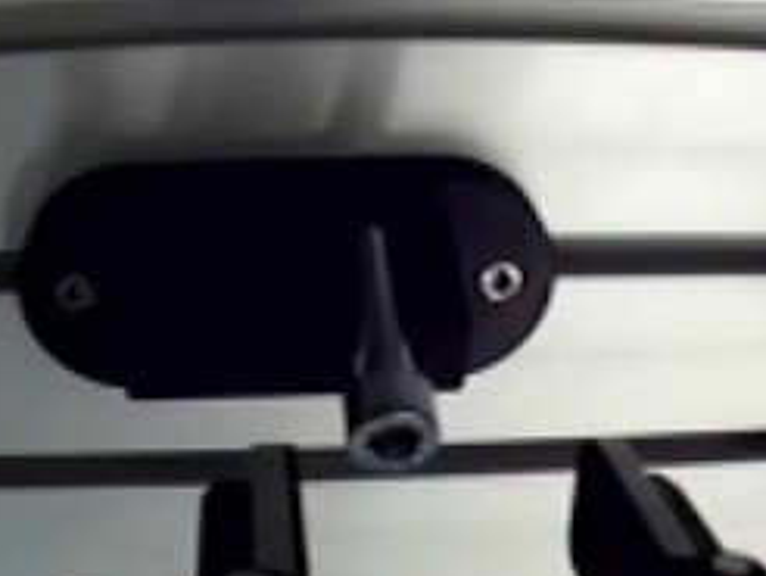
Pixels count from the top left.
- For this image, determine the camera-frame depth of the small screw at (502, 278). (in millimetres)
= 228
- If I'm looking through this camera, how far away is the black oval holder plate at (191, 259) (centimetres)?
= 22.0
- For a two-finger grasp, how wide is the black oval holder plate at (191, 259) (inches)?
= 1.7
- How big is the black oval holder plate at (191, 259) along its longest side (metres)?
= 0.103
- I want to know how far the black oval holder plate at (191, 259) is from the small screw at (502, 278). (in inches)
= 2.4
